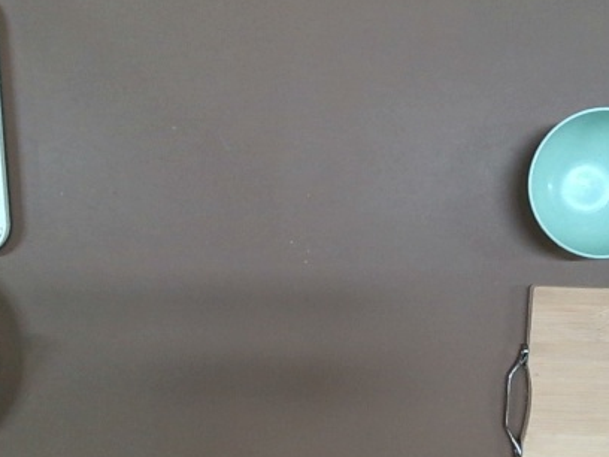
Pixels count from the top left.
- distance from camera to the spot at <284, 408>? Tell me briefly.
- Looking through the camera, the spot at <284, 408> is about 59.5 centimeters away.
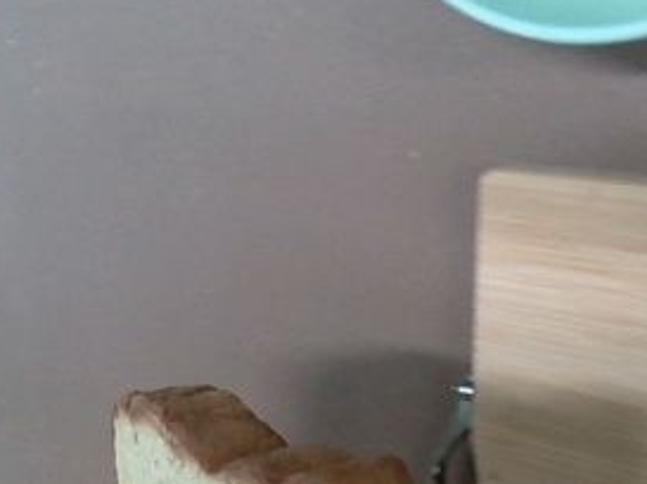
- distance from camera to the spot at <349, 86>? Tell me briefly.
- Looking through the camera, the spot at <349, 86> is about 29.3 centimeters away.
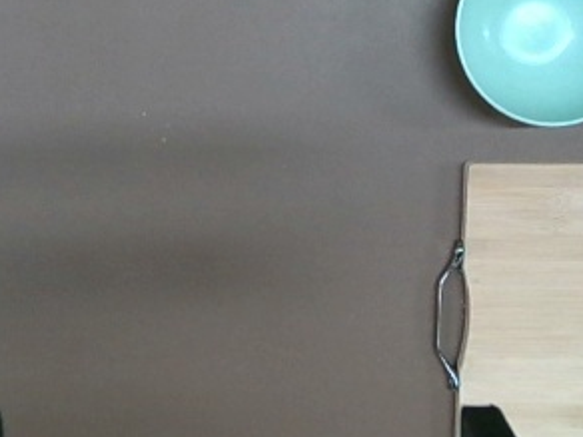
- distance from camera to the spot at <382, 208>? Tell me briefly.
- Looking through the camera, the spot at <382, 208> is about 58.8 centimeters away.
